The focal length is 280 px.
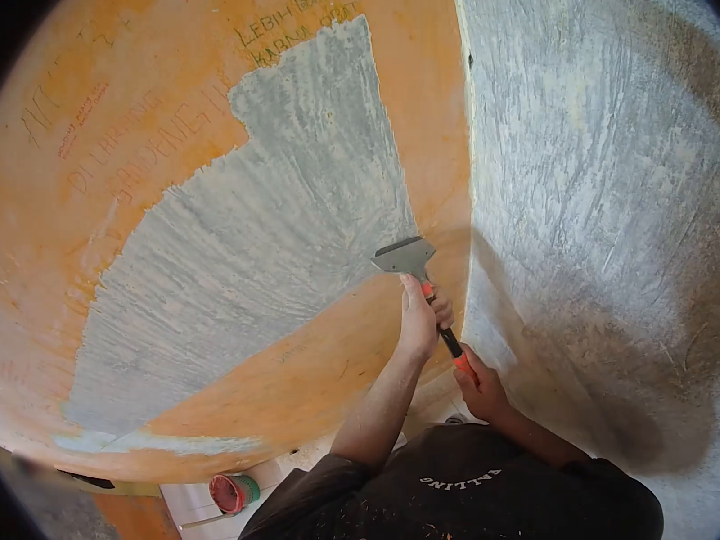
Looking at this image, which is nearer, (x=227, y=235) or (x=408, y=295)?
(x=227, y=235)

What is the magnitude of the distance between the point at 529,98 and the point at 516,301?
1.161 feet

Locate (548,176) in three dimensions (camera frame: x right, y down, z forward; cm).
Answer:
(18.3, -9.4, 21.5)

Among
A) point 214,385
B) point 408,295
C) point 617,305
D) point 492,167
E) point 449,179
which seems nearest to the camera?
point 617,305

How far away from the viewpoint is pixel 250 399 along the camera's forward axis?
57.7 cm

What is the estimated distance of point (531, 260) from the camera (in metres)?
0.327

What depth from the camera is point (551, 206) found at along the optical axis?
235 millimetres

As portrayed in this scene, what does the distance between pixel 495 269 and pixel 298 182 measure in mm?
366

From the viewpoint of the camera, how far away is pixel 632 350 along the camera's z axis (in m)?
0.177

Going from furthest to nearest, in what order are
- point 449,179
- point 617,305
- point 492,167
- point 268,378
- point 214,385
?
point 268,378 → point 214,385 → point 449,179 → point 492,167 → point 617,305

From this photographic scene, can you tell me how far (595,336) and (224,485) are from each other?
191.9 centimetres

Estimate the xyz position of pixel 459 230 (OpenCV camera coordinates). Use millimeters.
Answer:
(166, -67, 441)

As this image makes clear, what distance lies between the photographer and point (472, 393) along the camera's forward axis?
1.287 feet

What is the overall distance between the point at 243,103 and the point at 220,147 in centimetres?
4.2

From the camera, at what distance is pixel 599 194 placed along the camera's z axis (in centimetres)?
16.1

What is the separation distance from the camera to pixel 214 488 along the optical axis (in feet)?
3.586

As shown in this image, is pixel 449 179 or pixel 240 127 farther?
pixel 449 179

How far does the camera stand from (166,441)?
0.548m

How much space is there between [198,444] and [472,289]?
39.03 inches

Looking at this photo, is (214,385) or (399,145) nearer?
(399,145)

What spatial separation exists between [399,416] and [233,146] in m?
0.411

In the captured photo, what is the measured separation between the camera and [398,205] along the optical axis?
34.4 cm

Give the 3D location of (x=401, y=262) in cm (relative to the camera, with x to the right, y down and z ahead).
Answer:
(5.8, -1.1, 39.0)
